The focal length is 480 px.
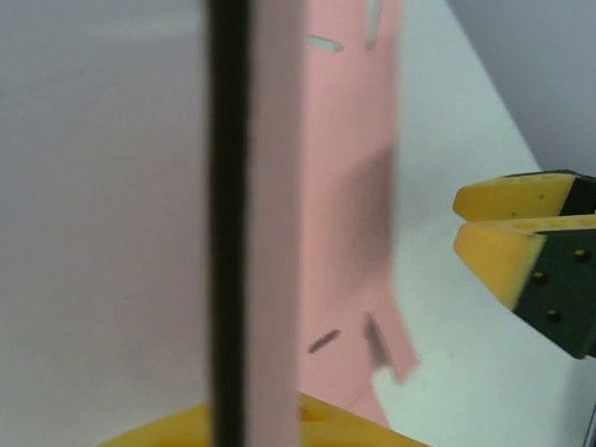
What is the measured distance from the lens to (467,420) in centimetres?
34.2

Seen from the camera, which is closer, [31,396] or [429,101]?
[31,396]

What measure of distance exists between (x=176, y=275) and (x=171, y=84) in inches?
4.38

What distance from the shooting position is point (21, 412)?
0.569 feet

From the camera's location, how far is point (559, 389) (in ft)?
1.428

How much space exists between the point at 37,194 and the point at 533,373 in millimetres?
404

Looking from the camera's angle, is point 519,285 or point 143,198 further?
point 143,198

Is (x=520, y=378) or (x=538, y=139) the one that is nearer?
(x=520, y=378)

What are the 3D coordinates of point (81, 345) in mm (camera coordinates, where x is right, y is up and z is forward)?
(-91, -51, 195)

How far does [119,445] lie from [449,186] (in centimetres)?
39.5

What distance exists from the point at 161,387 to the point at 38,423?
0.052 m

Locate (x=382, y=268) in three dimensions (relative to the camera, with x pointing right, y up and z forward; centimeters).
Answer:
(5.7, -3.1, 33.4)

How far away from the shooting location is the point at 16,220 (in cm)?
19.4

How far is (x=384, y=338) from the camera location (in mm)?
312

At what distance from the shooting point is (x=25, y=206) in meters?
0.198

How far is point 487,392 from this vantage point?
36.8cm

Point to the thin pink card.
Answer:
(329, 186)

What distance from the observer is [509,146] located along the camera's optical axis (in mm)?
529
